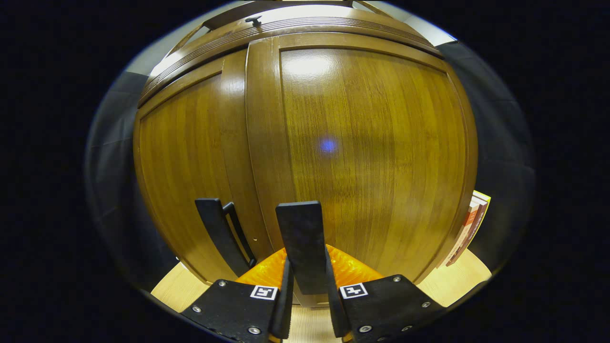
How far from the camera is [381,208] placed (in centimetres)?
13.6

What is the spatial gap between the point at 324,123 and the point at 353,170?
0.174 feet

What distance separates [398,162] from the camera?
12.3 centimetres

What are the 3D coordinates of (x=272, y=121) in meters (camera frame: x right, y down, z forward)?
(-0.029, -0.054, 0.123)

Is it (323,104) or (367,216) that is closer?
(323,104)

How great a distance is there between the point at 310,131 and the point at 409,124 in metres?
0.10

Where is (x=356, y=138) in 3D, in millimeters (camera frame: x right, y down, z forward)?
(43, -36, 122)

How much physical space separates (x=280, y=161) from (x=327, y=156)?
4.1 cm

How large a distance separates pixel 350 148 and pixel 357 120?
2.9 centimetres

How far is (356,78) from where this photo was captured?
10.8 centimetres

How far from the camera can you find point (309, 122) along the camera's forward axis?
12.2 cm

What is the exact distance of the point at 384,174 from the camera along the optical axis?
0.13m

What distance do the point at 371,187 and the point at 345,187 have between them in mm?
26

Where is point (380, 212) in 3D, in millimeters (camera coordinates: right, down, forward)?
(75, 43, 137)

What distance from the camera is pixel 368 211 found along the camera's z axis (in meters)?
0.14

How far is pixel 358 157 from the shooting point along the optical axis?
126 mm

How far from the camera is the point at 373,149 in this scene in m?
0.12

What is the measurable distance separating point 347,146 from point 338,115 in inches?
1.26

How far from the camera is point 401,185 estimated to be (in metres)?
0.13
